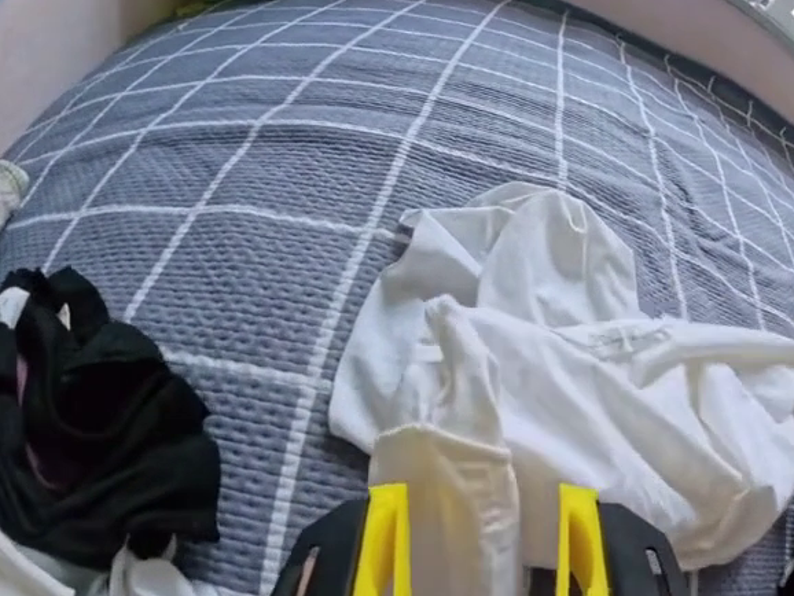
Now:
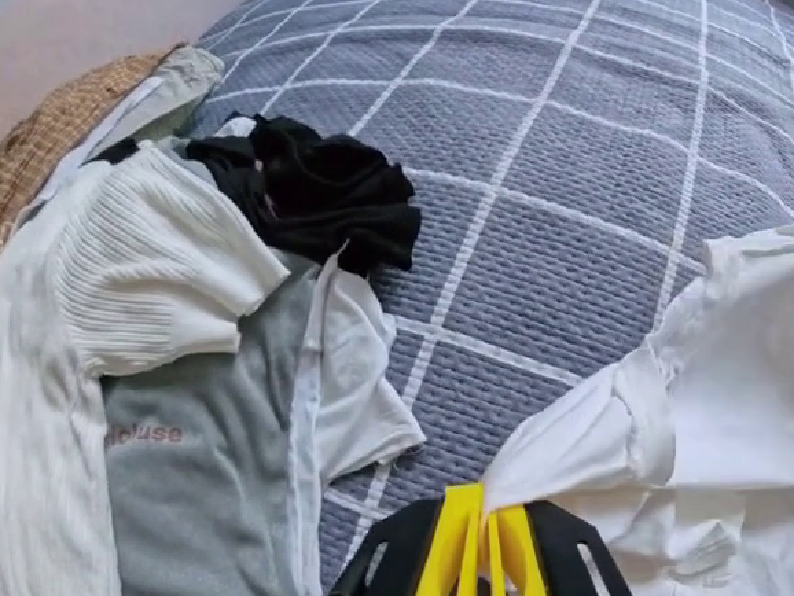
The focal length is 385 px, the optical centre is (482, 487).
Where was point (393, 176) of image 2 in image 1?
[176, 395]
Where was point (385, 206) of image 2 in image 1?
[171, 449]
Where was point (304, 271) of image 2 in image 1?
[90, 585]
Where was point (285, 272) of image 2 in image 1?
[68, 593]
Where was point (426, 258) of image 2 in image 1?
[237, 504]
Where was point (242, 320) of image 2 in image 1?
out of view
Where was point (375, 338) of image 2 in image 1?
out of view
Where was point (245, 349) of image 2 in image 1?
out of view
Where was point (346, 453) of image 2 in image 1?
out of view
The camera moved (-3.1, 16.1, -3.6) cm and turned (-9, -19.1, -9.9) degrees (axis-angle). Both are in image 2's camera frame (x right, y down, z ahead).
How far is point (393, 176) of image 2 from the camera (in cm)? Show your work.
Match in image 1: (176, 395)
Lens distortion: too large to triangulate
Estimated depth ≈ 27.8 cm
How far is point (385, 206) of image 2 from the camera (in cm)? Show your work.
Match in image 1: (171, 449)
Lens distortion: too large to triangulate
Estimated depth ≈ 27.6 cm
